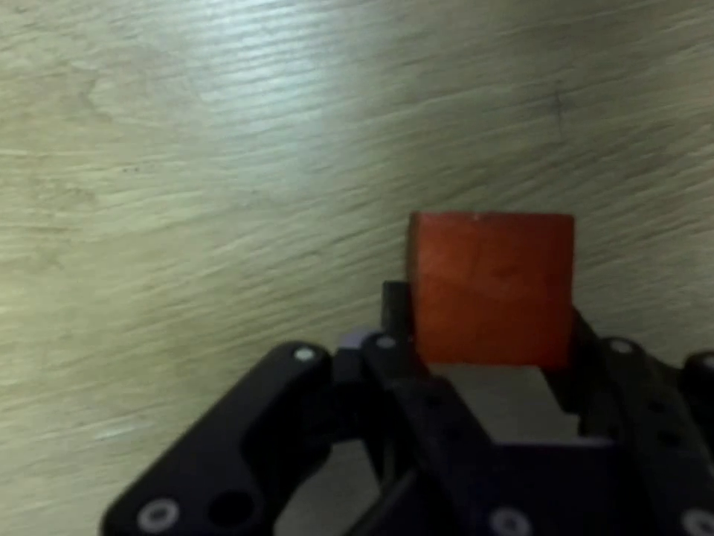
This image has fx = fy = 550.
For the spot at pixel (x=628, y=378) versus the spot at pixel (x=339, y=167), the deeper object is the spot at pixel (x=339, y=167).
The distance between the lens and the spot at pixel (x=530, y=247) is 14 cm.
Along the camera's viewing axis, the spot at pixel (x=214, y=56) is 18 cm out.
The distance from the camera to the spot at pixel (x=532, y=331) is 14 cm.
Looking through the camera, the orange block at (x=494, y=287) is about 14 cm away.
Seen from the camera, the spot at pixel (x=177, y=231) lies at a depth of 19 cm.
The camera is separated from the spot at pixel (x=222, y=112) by 19 cm.
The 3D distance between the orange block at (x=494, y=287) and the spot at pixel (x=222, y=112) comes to 11 cm.
